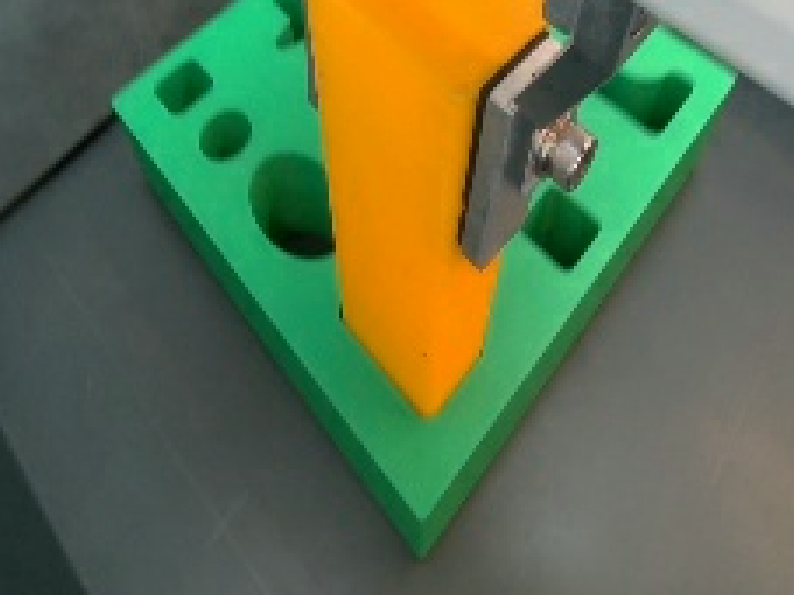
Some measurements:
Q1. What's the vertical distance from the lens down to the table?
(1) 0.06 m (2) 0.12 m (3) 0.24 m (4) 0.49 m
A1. (3) 0.24 m

